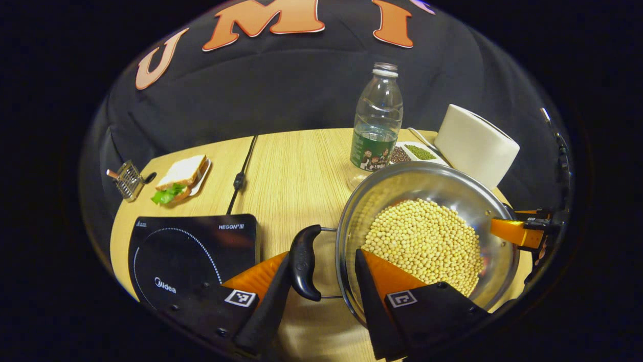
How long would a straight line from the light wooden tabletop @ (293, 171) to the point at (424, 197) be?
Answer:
244 mm.
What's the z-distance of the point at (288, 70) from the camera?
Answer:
343 mm.
